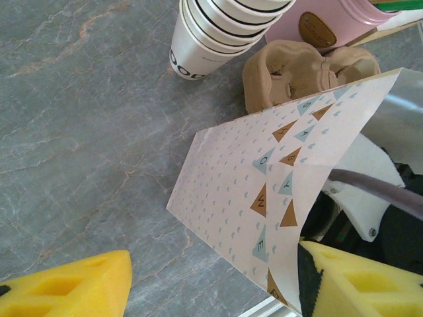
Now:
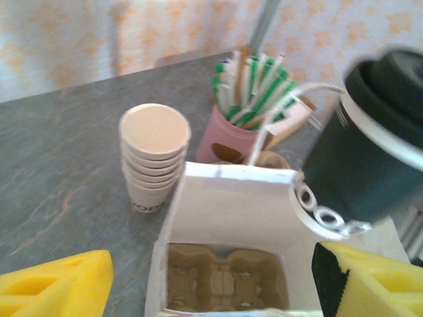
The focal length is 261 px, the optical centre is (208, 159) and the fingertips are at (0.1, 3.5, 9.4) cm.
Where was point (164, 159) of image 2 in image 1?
[259, 10]
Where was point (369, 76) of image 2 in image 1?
out of view
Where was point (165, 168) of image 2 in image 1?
[251, 25]
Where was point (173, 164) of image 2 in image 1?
[266, 23]
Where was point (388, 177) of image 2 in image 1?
out of view
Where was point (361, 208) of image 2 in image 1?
out of view
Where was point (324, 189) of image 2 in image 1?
out of view
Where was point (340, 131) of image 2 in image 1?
out of view
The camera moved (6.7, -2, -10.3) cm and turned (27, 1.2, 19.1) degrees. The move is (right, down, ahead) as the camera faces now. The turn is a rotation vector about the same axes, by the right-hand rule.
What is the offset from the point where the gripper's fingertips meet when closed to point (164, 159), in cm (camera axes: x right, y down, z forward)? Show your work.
In image 1: (259, 10)
Lens distortion: small
With the camera's turn undone = (259, 10) rotated by (-27, -1.2, -19.1) degrees = (221, 139)
Parallax in x = 221 − 164 = 57 px
Pixels from centre = 221 − 208 = 13 px
Depth = (focal length × move right − pixels from centre × move ahead) ÷ parallax = (261 × 6.7 − 13 × (-10.3)) ÷ 57 = (1748.7 − (-133.9)) ÷ 57 = 1882.6 ÷ 57 = 33.0 cm
Right of the camera = (x − centre x) × depth ÷ focal length = (164 − 208) × 33.0 ÷ 261 = -5.6 cm
Down from the camera = (y − centre y) × depth ÷ focal length = (159 − 159) × 33.0 ÷ 261 = 0.0 cm
From the fingertips = (right, down, depth) − fingertips = (-5.6, 0.0, 33.0) − (0.1, 3.5, 9.4) = (-5.7, -3.5, 23.6) cm
Would the fingertips close on that exact spot? no
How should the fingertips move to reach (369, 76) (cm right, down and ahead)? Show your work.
In image 1: out of view, so can't triangulate
Depth by eye ≈ 14.2 cm
Right of the camera = (x − centre x) × depth ÷ focal length = (369 − 208) × 14.2 ÷ 261 = 8.8 cm
Down from the camera = (y − centre y) × depth ÷ focal length = (76 − 159) × 14.2 ÷ 261 = -4.5 cm
From the fingertips = (right, down, depth) − fingertips = (8.8, -4.5, 14.2) − (0.1, 3.5, 9.4) = (8.7, -8.0, 4.8) cm
Would the fingertips close on that exact spot? no
